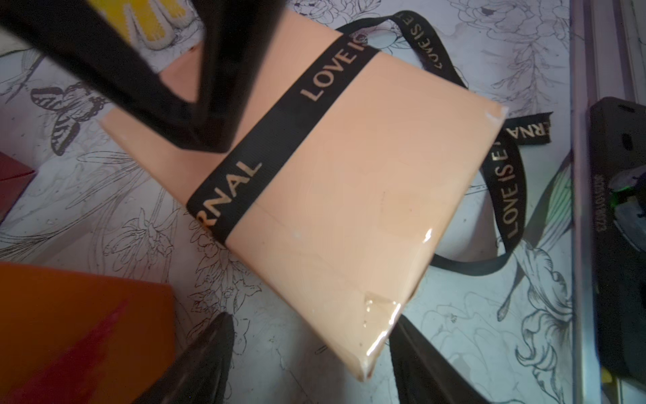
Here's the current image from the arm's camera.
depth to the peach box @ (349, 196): 9.5 cm
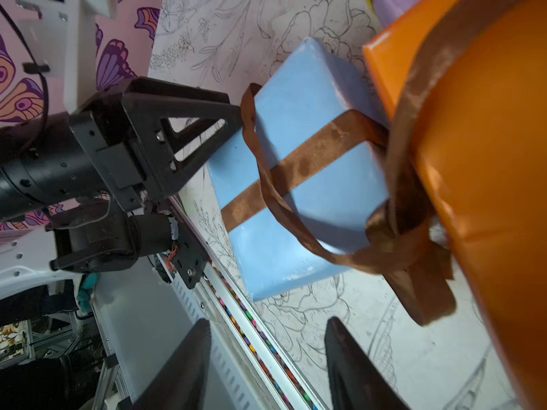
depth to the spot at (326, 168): 13.8 cm
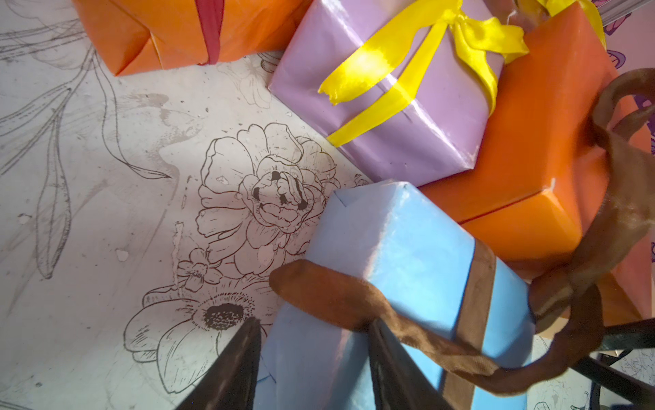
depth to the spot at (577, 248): 12.4 cm
